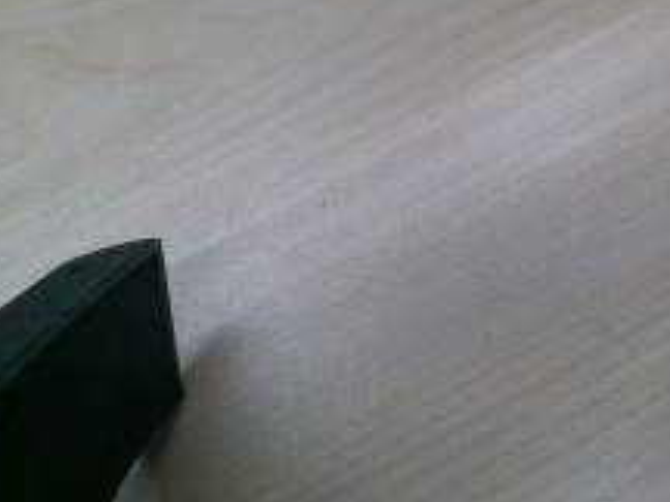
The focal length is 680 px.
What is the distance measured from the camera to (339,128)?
123 mm

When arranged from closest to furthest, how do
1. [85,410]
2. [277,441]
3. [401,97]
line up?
1. [85,410]
2. [277,441]
3. [401,97]

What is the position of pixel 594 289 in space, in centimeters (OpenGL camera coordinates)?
(4.2, -0.6, -10.4)

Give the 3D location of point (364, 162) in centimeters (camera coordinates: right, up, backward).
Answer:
(0.6, 1.6, -12.0)

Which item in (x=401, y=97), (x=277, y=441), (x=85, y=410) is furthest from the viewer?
(x=401, y=97)

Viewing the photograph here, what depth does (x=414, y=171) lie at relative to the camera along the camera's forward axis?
0.385 ft

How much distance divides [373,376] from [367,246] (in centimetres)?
2.2

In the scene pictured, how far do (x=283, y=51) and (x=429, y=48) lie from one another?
0.028 m

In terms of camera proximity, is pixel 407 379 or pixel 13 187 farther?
pixel 13 187

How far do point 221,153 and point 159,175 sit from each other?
0.037 feet

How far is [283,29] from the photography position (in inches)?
5.29

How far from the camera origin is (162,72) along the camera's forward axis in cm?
13.4

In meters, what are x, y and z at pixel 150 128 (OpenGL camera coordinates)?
(-0.033, 0.023, -0.129)

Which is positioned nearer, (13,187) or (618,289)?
(618,289)

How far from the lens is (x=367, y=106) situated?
12.4cm

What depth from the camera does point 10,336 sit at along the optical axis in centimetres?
6.6

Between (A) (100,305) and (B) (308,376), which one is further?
(B) (308,376)

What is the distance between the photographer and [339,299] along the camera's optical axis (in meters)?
0.110

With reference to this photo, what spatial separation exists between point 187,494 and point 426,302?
4.5 cm

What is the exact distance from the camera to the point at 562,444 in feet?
0.313

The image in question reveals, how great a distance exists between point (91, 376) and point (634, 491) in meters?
0.073

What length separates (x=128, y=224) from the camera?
4.77 inches
